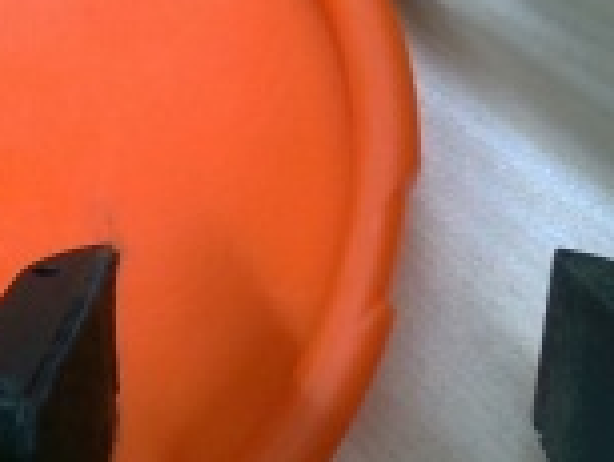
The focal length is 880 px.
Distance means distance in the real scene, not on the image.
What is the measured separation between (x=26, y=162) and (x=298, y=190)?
48 millimetres

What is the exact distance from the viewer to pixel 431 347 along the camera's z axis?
12.4 centimetres

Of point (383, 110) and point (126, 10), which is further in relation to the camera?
point (126, 10)

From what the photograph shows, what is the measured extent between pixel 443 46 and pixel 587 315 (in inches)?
2.57

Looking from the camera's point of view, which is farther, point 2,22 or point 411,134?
point 2,22

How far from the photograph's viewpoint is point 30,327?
7.6 centimetres

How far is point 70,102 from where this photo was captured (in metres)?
0.143

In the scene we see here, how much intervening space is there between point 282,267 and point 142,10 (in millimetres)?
51

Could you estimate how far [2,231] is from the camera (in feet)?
0.458

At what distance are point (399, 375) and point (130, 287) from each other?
4.3 centimetres

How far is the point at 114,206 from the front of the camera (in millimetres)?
137

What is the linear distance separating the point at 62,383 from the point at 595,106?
0.302ft

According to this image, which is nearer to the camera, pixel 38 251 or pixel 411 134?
pixel 411 134

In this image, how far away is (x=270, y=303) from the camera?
0.411 feet

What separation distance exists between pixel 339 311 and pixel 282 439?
17 millimetres

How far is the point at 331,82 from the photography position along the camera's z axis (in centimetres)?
13.0

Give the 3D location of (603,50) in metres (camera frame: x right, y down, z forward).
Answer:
(0.044, -0.027, 0.134)

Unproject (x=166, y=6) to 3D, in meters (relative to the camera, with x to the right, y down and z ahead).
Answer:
(-0.023, -0.037, 0.143)

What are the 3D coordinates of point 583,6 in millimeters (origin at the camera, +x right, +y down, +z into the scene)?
(42, -34, 137)

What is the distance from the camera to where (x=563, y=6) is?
0.138m

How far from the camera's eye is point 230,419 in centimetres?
12.1
